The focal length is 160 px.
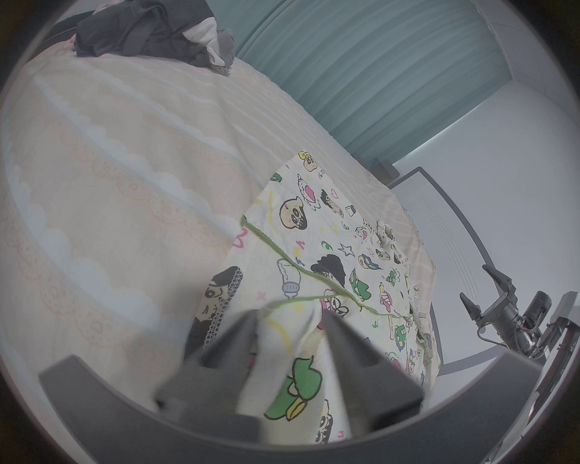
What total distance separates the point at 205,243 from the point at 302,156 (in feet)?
0.77

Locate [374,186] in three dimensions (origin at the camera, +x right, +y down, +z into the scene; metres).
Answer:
(0.487, -0.264, 0.819)

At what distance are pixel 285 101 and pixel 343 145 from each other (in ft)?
3.24

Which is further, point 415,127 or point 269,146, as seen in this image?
point 415,127

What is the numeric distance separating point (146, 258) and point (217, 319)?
5.3 cm

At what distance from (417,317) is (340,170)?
536 mm

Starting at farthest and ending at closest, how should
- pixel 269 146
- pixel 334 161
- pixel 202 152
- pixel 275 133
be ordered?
pixel 334 161, pixel 275 133, pixel 269 146, pixel 202 152

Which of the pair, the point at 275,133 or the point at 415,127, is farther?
the point at 415,127

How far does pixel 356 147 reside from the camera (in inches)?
54.57

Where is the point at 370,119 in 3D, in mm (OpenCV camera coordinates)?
(730, -1022, 1128)

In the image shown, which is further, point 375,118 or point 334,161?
point 375,118

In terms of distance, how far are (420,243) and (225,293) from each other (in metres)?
0.81

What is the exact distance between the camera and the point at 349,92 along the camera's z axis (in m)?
0.97

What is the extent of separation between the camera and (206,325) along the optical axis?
0.232 feet

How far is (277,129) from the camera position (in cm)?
30.2

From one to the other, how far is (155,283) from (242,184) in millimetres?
108

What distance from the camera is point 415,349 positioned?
0.785ft

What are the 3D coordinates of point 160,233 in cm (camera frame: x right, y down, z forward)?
(-7.7, 0.1, 7.8)

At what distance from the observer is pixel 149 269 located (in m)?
0.07

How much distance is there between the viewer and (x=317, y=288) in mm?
140

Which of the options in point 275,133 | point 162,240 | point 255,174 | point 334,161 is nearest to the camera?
point 162,240

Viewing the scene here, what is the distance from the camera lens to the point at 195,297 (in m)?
0.08

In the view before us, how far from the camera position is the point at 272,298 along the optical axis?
0.345 feet
